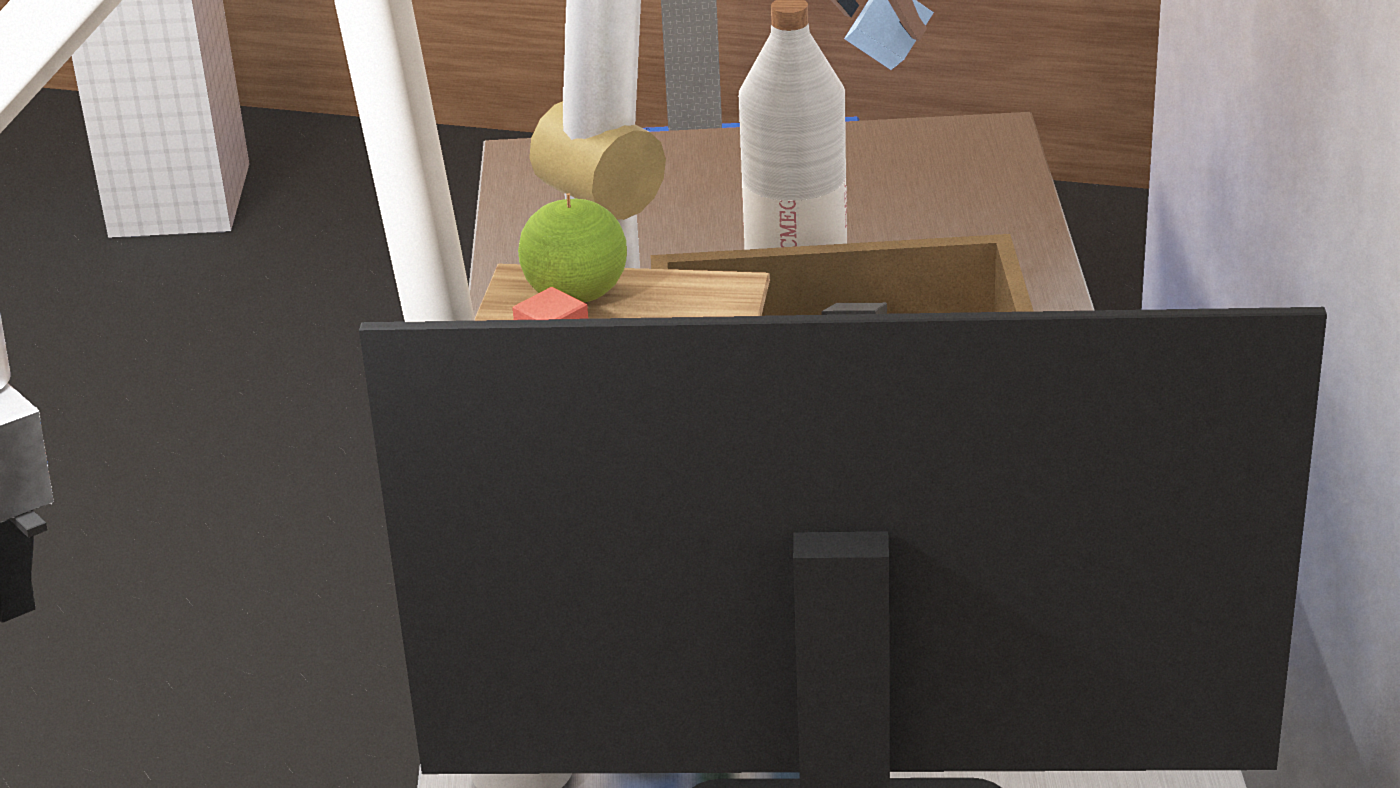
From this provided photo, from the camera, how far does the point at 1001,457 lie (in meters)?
1.392

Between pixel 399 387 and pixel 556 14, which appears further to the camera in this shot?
pixel 556 14

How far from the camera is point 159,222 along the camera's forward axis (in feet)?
13.843

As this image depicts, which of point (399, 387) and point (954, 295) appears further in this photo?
point (954, 295)

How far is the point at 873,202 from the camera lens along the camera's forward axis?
2.340 metres

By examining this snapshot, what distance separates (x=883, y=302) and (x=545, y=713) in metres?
0.654

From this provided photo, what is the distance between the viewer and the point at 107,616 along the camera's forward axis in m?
3.334

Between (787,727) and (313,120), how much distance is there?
326.0 cm

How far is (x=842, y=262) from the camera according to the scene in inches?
79.78

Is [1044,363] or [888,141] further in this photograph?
[888,141]

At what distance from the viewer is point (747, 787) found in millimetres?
1641

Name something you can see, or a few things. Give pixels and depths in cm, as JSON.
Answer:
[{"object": "block", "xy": [884, 32], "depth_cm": 220.0}]

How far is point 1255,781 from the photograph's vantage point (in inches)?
86.31

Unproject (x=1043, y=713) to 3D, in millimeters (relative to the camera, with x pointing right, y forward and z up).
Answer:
(210, 1493, -195)

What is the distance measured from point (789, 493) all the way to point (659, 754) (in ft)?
0.709

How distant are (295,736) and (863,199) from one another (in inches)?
46.85

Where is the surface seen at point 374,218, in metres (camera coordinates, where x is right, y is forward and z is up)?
(-0.567, 4.255, 0.306)

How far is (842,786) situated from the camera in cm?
149.7
